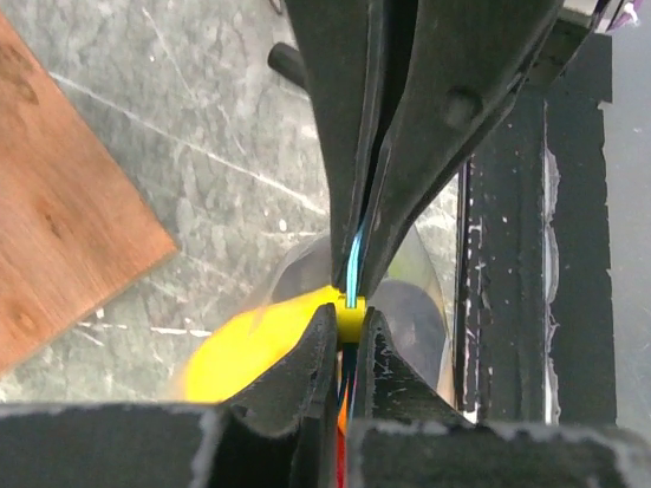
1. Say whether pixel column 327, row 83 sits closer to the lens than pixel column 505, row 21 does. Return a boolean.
false
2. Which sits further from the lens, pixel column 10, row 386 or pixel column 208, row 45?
Pixel column 208, row 45, I'd say.
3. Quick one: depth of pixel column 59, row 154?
Depth: 0.388 meters.
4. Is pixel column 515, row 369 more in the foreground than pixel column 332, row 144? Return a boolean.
false
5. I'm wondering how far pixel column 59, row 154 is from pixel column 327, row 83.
0.339 meters or so.
